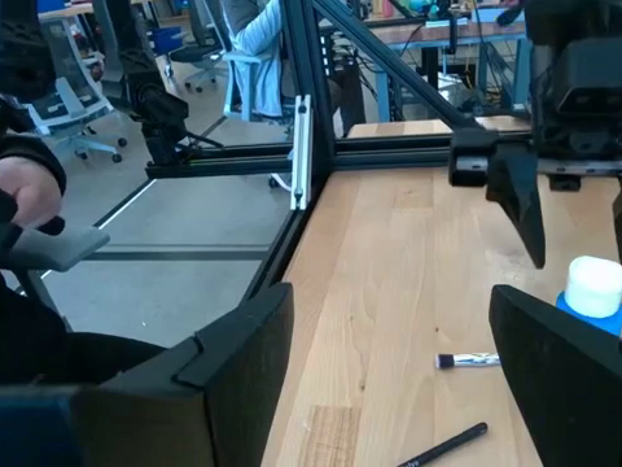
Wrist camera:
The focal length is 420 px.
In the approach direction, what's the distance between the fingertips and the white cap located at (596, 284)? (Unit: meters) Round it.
around 0.09 m

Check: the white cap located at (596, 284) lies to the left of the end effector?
no

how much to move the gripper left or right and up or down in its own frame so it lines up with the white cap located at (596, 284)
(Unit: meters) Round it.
right by 0.11 m, down by 0.04 m

